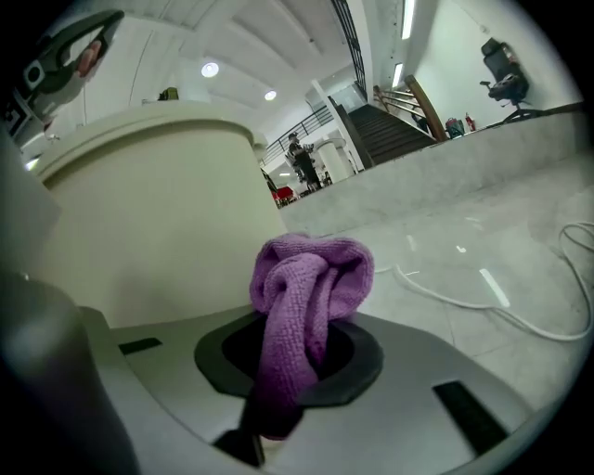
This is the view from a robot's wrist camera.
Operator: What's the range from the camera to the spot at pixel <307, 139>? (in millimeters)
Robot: 6091 mm
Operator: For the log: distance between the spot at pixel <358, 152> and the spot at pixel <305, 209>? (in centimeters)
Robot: 196.5 cm
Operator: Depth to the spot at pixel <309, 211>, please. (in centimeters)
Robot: 94.5 cm
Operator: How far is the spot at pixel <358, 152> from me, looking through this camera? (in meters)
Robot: 2.100 m
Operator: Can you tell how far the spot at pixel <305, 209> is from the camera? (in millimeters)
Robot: 949 mm
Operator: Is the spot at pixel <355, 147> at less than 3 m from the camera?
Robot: yes
